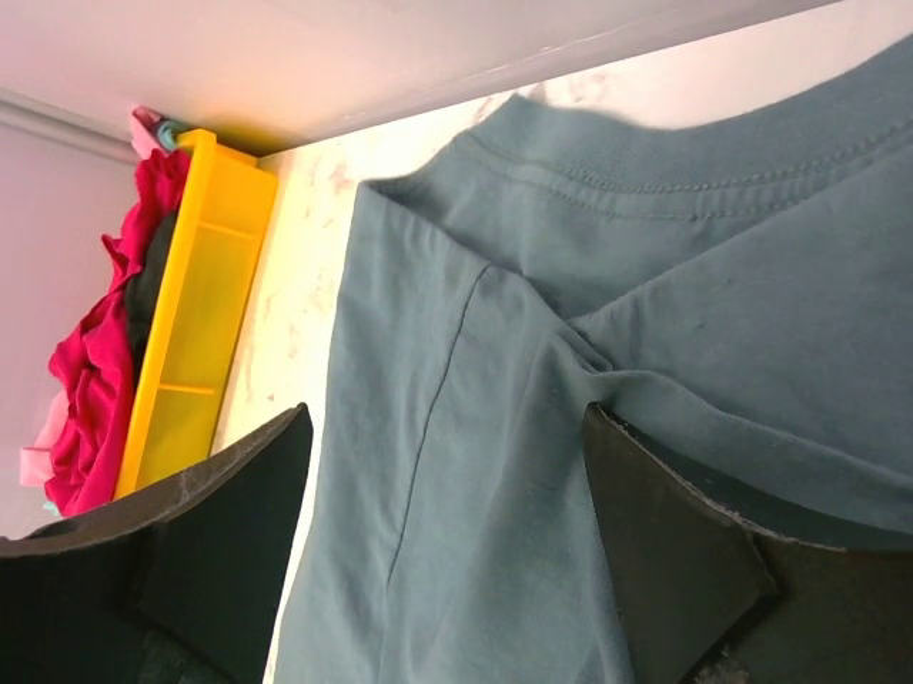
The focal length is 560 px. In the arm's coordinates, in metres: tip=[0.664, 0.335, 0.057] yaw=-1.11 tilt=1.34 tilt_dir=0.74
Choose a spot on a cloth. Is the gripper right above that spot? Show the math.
Cloth: at (705, 281)
Where the gripper would land: (516, 432)
Offset right in the image ≈ 0.060 m
Offset up in the image ≈ 0.028 m
Image right, in the arm's axes = (cos(yaw), sin(yaw)) = (cos(-1.11), sin(-1.11)) = (0.445, -0.896)
Image up, in the arm's axes = (-sin(yaw), cos(yaw)) = (0.896, 0.445)
Move = offset right * image right + offset up * image up = 0.060 * (0.445, -0.896) + 0.028 * (0.896, 0.445) = (0.052, -0.041) m
Target = tip + move = (0.664, 0.335) + (0.052, -0.041) = (0.716, 0.294) m
Length of the move = sqrt(0.052^2 + (-0.041)^2) = 0.066 m
Lined up (within 0.02 m)? 0.066 >= 0.02, so no
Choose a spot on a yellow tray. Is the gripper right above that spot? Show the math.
Yellow tray: at (226, 207)
Where the gripper would land: (516, 432)
Offset right in the image ≈ -0.252 m
Offset up in the image ≈ 0.199 m
Image right, in the arm's axes = (cos(yaw), sin(yaw)) = (cos(-1.11), sin(-1.11)) = (0.445, -0.896)
Image up, in the arm's axes = (-sin(yaw), cos(yaw)) = (0.896, 0.445)
Move = offset right * image right + offset up * image up = -0.252 * (0.445, -0.896) + 0.199 * (0.896, 0.445) = (0.066, 0.314) m
Target = tip + move = (0.664, 0.335) + (0.066, 0.314) = (0.730, 0.649) m
Length of the move = sqrt(0.066^2 + 0.314^2) = 0.321 m
Lined up (within 0.02 m)? 0.321 >= 0.02, so no
